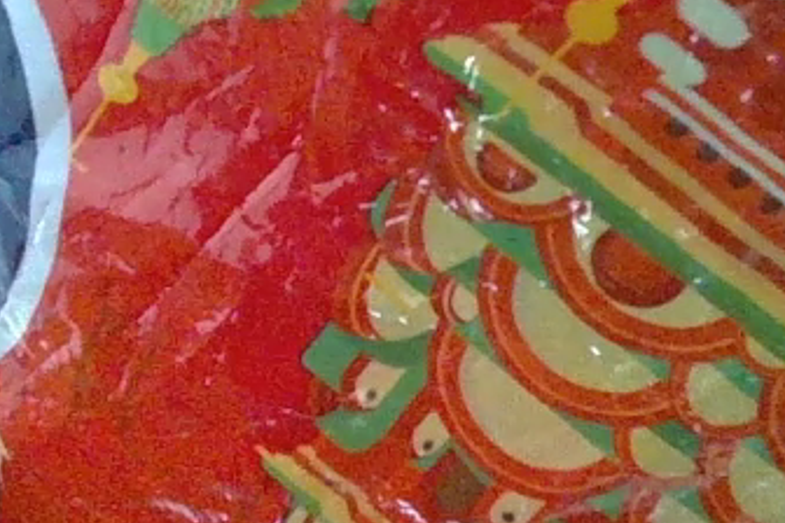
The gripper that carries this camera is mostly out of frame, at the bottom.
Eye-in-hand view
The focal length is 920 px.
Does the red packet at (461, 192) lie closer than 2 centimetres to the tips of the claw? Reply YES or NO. NO.
